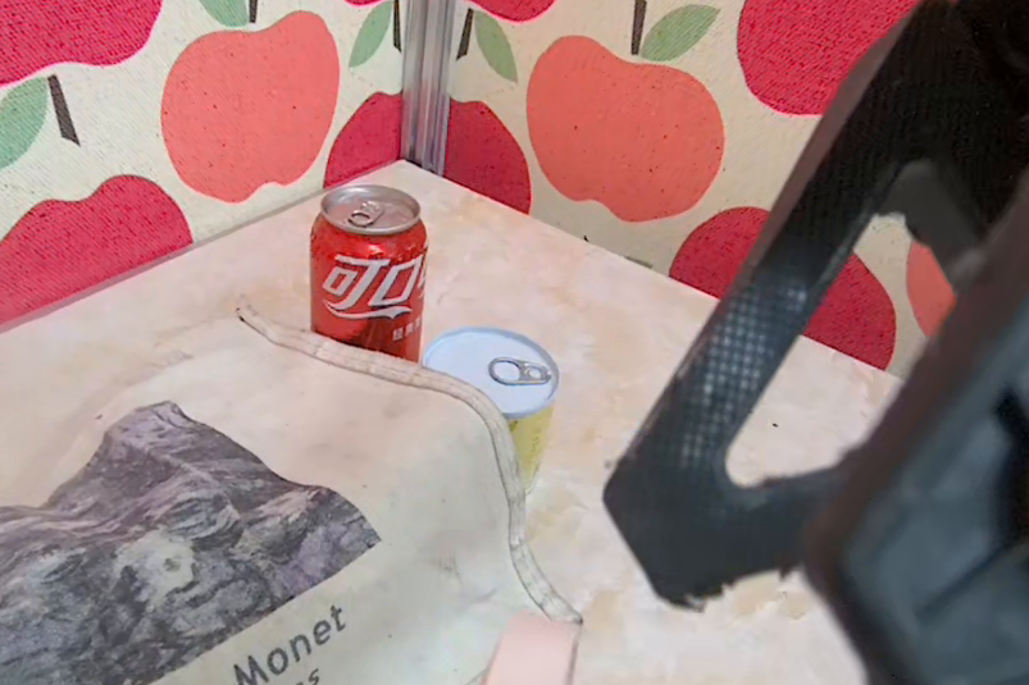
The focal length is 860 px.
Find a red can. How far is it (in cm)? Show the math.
Pixel: (365, 237)
Edge pixels: (364, 349), (371, 183)
Size in pixels = √((371 - 364)² + (349 - 183)²) = 166 px
Real size ≈ 8.7 cm
Depth = focal length · real size / size in pixels = 860 · 8.7 / 166 = 45.1 cm
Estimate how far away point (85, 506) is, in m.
0.374
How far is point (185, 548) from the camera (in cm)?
31.8
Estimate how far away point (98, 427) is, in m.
0.429
